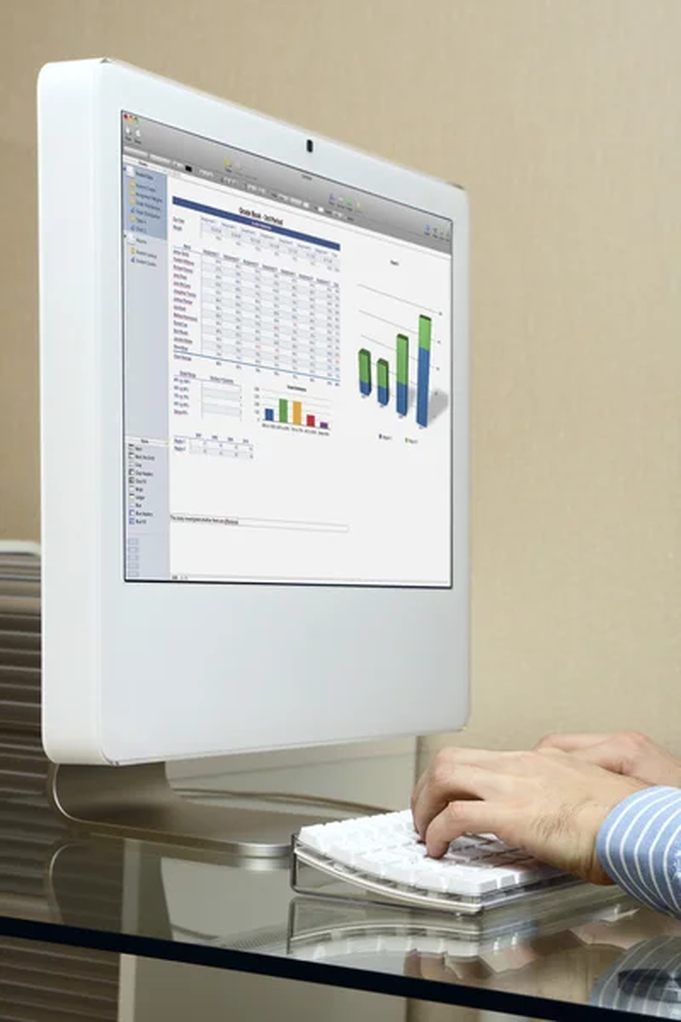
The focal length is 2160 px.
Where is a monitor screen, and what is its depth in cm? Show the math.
Pixel: (281, 373)
Edge pixels: (223, 145), (332, 585)
Apparent size = √((332 − 223)² + (585 − 145)²) = 453 px
Physical size ≈ 28.7 cm
Depth = focal length × physical size ÷ apparent size = 2160 × 28.7 ÷ 453 = 136.8 cm
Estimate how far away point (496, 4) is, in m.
1.840
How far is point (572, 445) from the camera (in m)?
1.795
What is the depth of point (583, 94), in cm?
179.7
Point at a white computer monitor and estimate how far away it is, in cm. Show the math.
Pixel: (244, 428)
Edge pixels: (203, 96), (274, 745)
Apparent size = √((274 − 203)² + (745 − 96)²) = 653 px
Physical size ≈ 40.5 cm
Depth = focal length × physical size ÷ apparent size = 2160 × 40.5 ÷ 653 = 134.0 cm
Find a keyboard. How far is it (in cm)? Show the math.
Pixel: (419, 874)
Edge pixels: (293, 847), (579, 881)
Apparent size = √((579 − 293)² + (881 − 847)²) = 288 px
Physical size ≈ 15.4 cm
Depth = focal length × physical size ÷ apparent size = 2160 × 15.4 ÷ 288 = 115.5 cm
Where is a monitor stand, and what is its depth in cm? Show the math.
Pixel: (177, 815)
Edge pixels: (48, 791), (368, 808)
Apparent size = √((368 − 48)² + (808 − 791)²) = 320 px
Physical size ≈ 20.6 cm
Depth = focal length × physical size ÷ apparent size = 2160 × 20.6 ÷ 320 = 139.1 cm
